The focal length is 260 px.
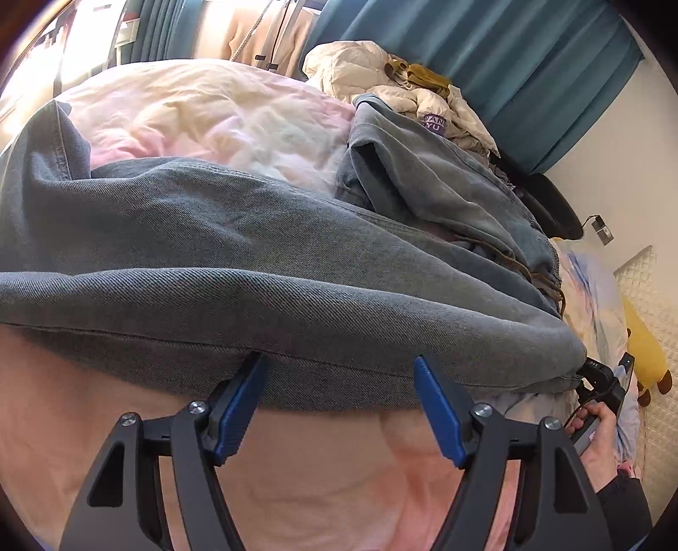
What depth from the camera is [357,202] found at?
251 mm

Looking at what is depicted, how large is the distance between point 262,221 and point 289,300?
3.05 inches

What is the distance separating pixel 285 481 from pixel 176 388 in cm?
8.0

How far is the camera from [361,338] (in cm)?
12.3

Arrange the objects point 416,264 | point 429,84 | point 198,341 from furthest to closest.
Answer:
point 429,84 → point 416,264 → point 198,341

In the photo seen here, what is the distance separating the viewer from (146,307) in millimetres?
87

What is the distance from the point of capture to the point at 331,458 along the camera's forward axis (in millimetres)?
134

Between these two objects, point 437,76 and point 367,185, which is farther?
point 437,76

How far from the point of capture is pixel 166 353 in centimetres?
10.0

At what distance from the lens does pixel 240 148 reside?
0.220m

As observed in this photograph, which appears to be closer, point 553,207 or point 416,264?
point 416,264

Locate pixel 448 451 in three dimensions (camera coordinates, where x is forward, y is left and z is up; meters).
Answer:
(0.069, -0.037, -0.054)

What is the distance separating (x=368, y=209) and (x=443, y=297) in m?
0.117

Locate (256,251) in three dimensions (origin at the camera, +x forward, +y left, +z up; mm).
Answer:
(154, 50, 23)

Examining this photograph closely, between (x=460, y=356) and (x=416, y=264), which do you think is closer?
(x=460, y=356)

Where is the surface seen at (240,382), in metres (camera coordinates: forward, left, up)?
(0.090, 0.037, -0.035)

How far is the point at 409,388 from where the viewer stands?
15.1 centimetres

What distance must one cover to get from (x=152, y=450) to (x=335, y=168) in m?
0.303

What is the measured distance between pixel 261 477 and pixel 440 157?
420mm

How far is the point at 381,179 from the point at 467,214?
150 mm

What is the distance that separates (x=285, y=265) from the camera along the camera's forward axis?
16.0cm

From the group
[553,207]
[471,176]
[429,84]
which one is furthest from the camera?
[553,207]

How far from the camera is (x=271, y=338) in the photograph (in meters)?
0.111
